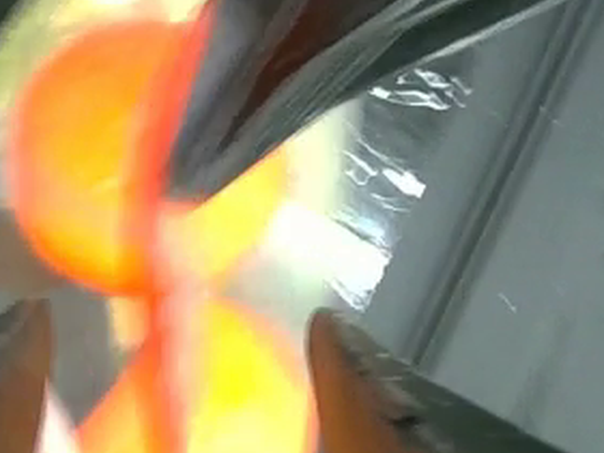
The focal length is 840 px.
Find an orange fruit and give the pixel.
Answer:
(241, 447)

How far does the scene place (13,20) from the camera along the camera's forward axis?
0.366 m

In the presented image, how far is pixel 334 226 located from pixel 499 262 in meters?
0.082

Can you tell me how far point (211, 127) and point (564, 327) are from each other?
32.6 cm

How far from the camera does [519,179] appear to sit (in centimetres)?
41.7

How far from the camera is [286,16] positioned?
4.37 inches

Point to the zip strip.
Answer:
(162, 342)

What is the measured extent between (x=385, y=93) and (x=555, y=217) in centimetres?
10.1

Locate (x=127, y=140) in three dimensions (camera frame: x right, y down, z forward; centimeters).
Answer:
(-4.2, -2.1, 19.7)

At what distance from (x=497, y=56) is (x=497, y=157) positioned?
0.160 feet

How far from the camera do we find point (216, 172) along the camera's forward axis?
0.441 feet

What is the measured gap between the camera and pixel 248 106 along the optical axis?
0.403 ft

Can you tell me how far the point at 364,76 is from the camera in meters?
0.148

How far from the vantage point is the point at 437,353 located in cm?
40.6

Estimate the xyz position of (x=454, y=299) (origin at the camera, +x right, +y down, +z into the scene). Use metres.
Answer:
(0.071, 0.034, 0.409)

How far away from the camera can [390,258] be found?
403mm
